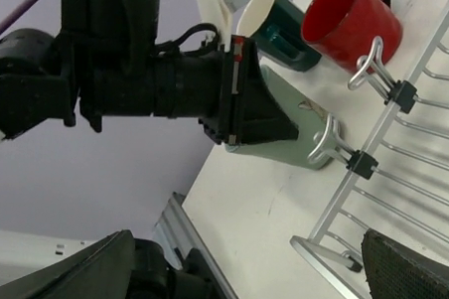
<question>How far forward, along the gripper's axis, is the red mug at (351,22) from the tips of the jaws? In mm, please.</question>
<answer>306</answer>
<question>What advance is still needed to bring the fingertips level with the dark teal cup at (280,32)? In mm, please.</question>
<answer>394</answer>
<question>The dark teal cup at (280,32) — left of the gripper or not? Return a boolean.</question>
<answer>false</answer>
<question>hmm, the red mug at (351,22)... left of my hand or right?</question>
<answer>right</answer>
